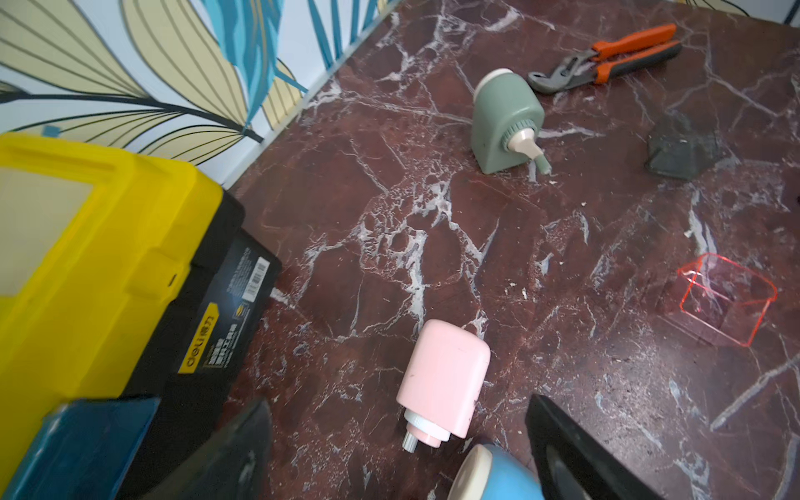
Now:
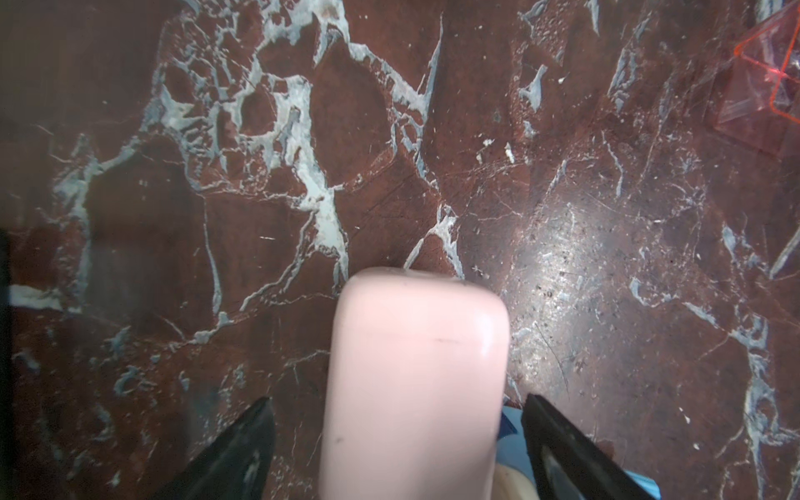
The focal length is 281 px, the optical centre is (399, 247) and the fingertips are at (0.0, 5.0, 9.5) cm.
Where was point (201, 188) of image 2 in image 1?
[364, 268]
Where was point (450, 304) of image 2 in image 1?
[468, 340]
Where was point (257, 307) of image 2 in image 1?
[371, 333]
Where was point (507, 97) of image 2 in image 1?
[527, 264]
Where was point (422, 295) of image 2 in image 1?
[458, 333]
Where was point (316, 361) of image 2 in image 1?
[391, 373]
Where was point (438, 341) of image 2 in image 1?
[459, 350]
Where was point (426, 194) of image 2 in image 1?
[472, 302]
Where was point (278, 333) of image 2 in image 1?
[377, 350]
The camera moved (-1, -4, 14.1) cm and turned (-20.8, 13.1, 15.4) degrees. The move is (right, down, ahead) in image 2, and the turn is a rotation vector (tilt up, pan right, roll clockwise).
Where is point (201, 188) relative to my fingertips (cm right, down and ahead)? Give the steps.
In image 1: (364, 268)
Lens distortion: small
Corrected for the turn = (364, 268) rotated by (20.8, -13.1, -15.4) degrees = (286, 182)
Disparity in x = 286 − 201 = 85 px
Pixels from centre = 286 − 399 = -113 px
Depth = (focal length × move right − pixels from centre × move ahead) / disparity = (281 × (-1) − (-113) × 14.1) / 85 = (-281 − (-1593.3)) / 85 = 1312.3 / 85 = 15.4 cm
Right of the camera ≈ -10.9 cm
Down from the camera ≈ -3.0 cm
From the fingertips = (right, down, depth) − fingertips = (-10.9, -3.0, 15.4) − (0.0, 5.0, 9.5) = (-10.9, -8.0, 5.9) cm
Between the fingers? no
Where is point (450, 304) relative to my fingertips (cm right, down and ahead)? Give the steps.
In image 1: (468, 340)
Lens distortion: small, but non-square pixels can throw off triangulation
Depth ≈ 8.0 cm
Right of the camera = (x − centre x) × depth / focal length = (450 − 399) × 8.0 / 281 = 1.5 cm
Down from the camera = (y − centre y) × depth / focal length = (304 − 247) × 8.0 / 281 = 1.6 cm
From the fingertips = (right, down, depth) − fingertips = (1.5, 1.6, 8.0) − (0.0, 5.0, 9.5) = (1.5, -3.4, -1.5) cm
Between the fingers? no
